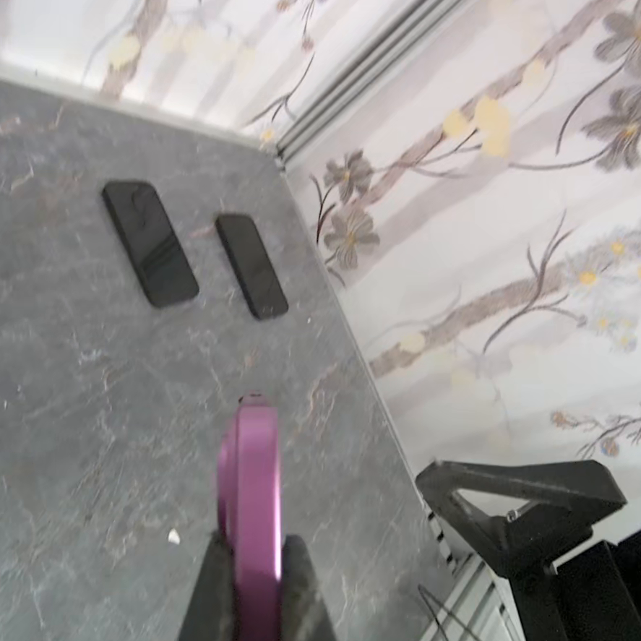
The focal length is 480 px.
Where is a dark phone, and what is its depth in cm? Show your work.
Location: (159, 259)
Endpoints: (122, 180), (178, 302)
Size in pixels = sqrt((178 - 122)^2 + (302 - 180)^2) = 134 px
True size: about 15.1 cm
Distance from the camera = focal length * true size / size in pixels = 480 * 15.1 / 134 = 54.1 cm
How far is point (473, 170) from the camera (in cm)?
74.8
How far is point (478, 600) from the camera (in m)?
0.702
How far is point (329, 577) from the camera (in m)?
0.533
